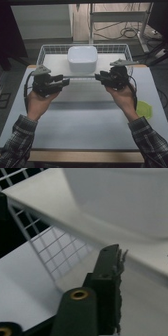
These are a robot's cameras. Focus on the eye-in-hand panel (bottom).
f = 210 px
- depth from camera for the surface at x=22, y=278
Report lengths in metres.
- ~0.467 m
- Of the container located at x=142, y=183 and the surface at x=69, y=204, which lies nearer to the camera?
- the container located at x=142, y=183
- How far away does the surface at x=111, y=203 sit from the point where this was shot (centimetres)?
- ~15.4 cm
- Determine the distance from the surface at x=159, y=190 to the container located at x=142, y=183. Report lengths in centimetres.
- ~1.2 cm
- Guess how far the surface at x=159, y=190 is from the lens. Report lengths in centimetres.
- ~11.7 cm
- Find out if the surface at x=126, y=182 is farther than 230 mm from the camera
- no
